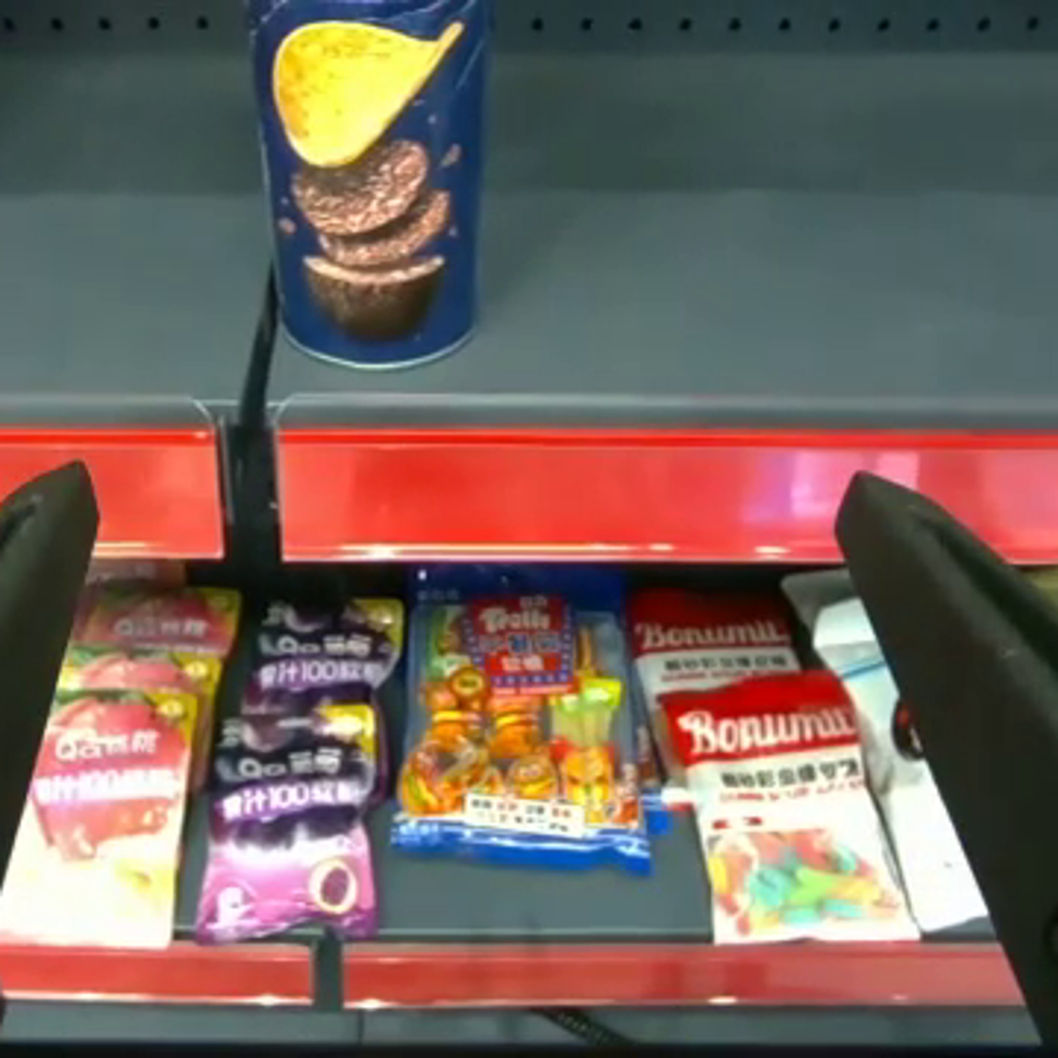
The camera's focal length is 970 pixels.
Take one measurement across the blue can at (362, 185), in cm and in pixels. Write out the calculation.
True size ≈ 5.9 cm
Edges: (268, 185), (480, 185)
Size in the image = 480 - 268 = 212 px
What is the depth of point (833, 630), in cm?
66.2
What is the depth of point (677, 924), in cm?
58.5
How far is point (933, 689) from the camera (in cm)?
10.8
